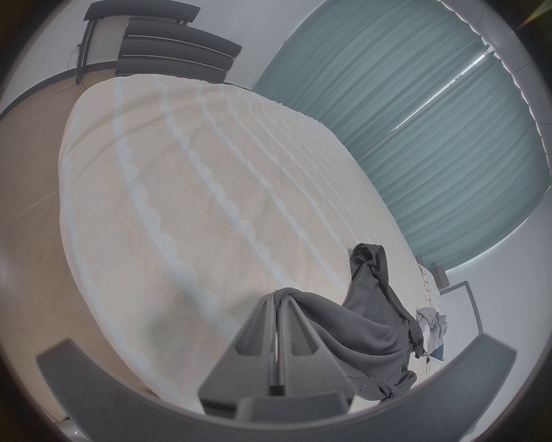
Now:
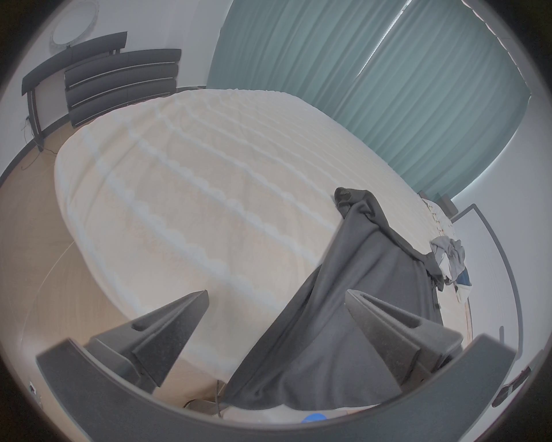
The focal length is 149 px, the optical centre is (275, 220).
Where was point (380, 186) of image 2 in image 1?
[385, 243]
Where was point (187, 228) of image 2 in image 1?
[184, 240]
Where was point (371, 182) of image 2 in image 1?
[379, 237]
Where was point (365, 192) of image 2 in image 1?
[379, 248]
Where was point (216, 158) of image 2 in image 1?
[241, 167]
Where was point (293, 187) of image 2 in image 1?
[310, 226]
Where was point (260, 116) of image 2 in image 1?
[295, 139]
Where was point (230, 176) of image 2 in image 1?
[250, 192]
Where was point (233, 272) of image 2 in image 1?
[222, 310]
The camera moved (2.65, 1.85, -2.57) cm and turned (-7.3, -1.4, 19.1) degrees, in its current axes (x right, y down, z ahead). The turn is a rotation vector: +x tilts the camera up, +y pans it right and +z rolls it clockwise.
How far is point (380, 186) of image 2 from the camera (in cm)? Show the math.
In image 1: (385, 243)
Lens distortion: too large to triangulate
Estimated depth: about 51.5 cm
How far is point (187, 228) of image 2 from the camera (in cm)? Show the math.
In image 1: (184, 240)
Lens distortion: too large to triangulate
Estimated depth: about 15.0 cm
